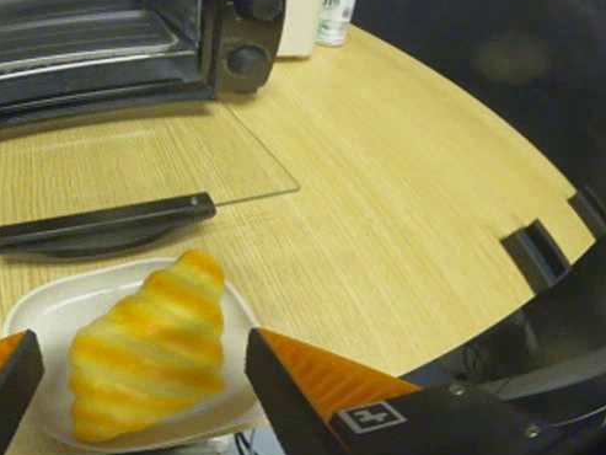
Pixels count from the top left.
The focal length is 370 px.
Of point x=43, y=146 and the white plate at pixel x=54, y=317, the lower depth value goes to the white plate at pixel x=54, y=317.
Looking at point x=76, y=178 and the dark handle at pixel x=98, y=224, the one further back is point x=76, y=178.
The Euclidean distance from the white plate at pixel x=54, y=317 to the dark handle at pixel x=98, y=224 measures 7.0 cm.
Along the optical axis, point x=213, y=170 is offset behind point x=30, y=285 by 13.2 cm.
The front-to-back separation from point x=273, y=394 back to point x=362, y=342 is 14.0 cm.
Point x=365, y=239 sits 34.7 cm from the camera.
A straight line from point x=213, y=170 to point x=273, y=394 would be 23.3 cm long.
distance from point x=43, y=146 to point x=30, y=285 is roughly 14.8 cm
